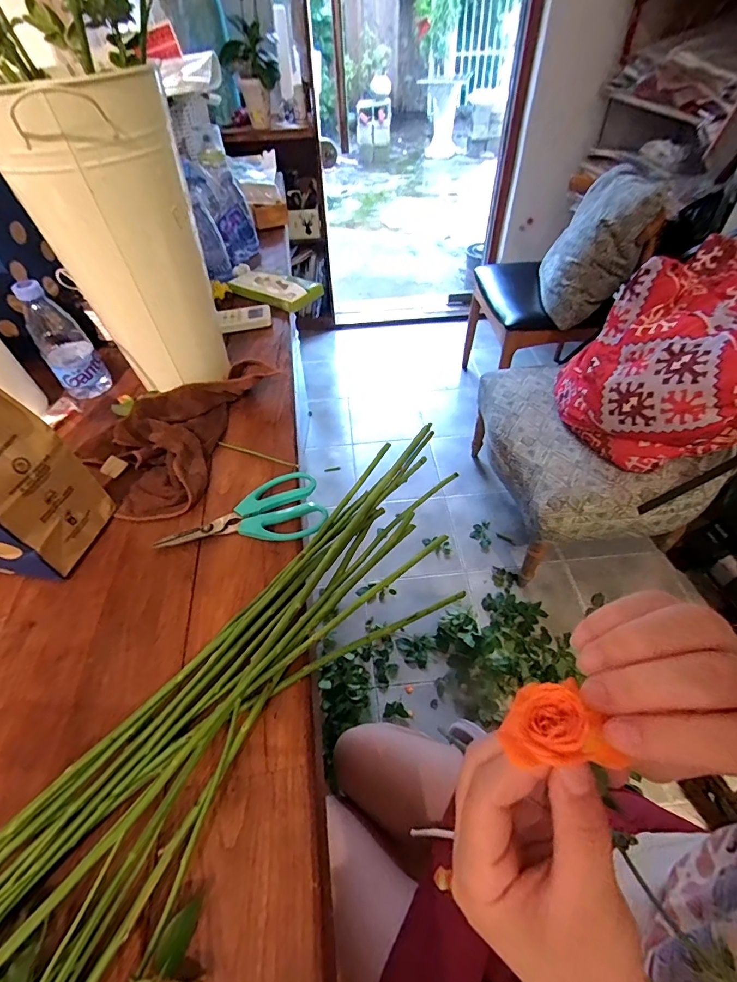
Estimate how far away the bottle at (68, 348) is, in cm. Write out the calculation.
Opposite edges: (18, 281), (99, 397)
Physical size across the view ~ 20.1 cm
Size in the image = sqrt((99 - 18)**2 + (397 - 281)**2) = 141 px
Focal length ~ 430 px
Distance from the camera = focal length * physical size / size in the image = 430 * 20.1 / 141 = 61.3 cm
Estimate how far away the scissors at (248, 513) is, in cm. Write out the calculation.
Opposite edges: (156, 549), (308, 474)
Physical size across the view ~ 18.4 cm
Size in the image = sqrt((308 - 156)**2 + (549 - 474)**2) = 169 px
Distance from the camera = focal length * physical size / size in the image = 430 * 18.4 / 169 = 46.8 cm
